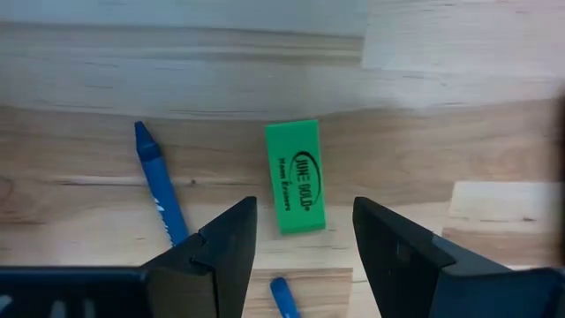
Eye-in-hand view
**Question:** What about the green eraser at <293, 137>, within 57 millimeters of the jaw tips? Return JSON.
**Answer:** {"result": true}

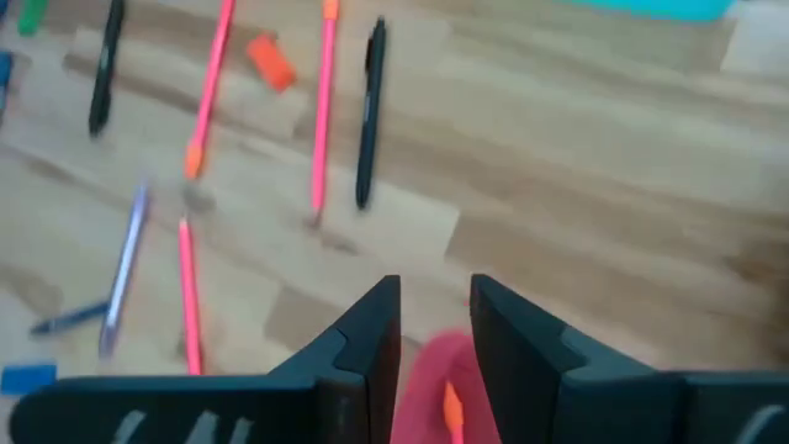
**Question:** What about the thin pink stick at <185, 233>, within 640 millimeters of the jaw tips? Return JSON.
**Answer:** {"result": true}

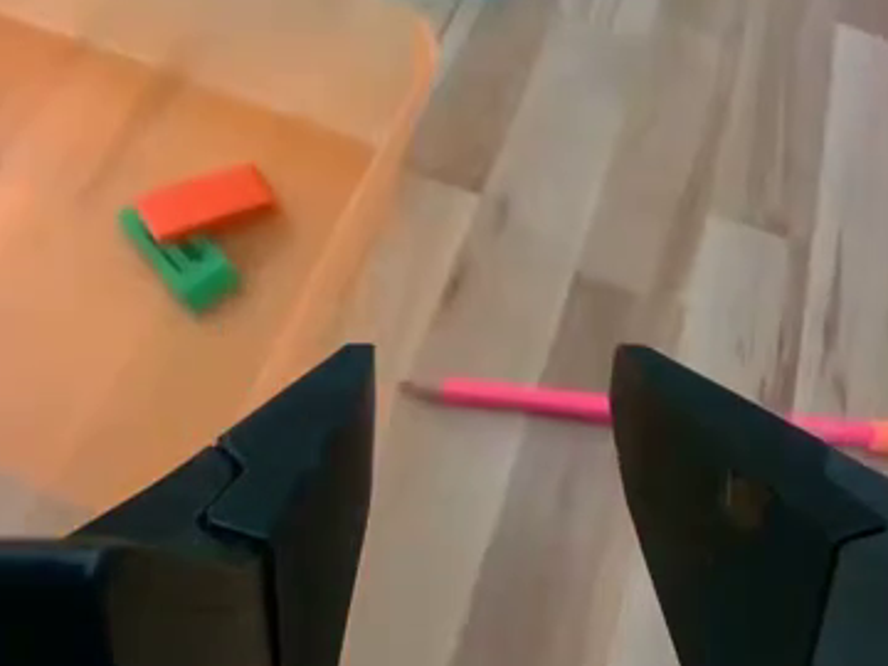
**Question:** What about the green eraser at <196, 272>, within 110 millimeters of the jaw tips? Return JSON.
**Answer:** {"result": false}

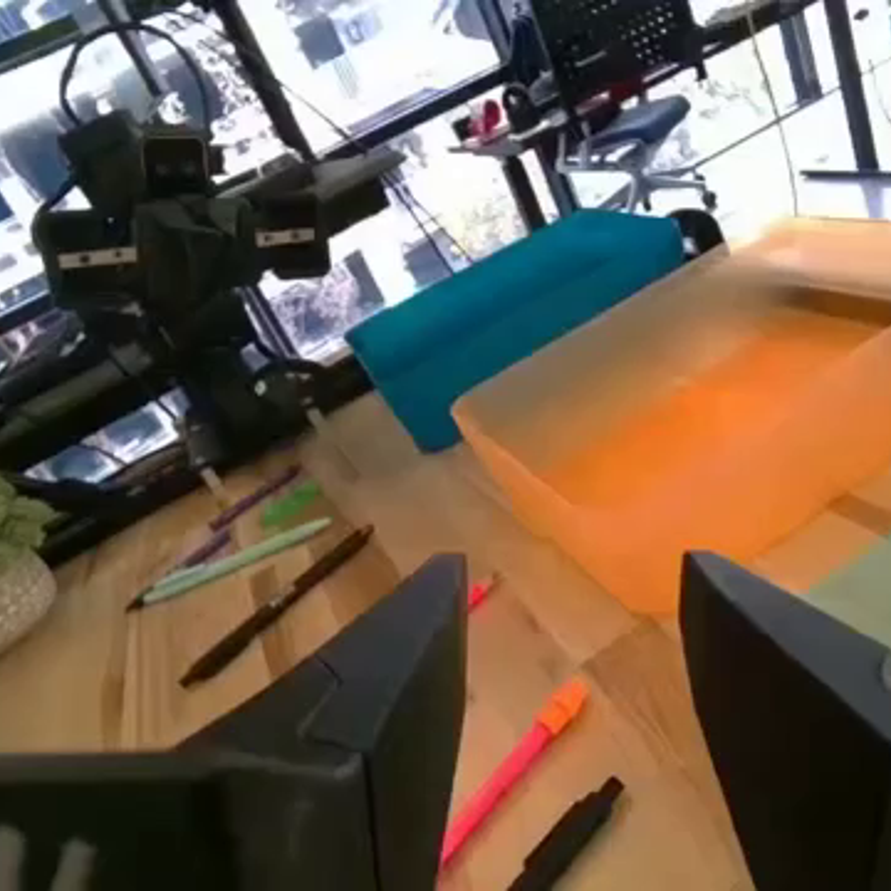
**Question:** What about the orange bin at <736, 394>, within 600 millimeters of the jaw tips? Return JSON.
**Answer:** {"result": true}

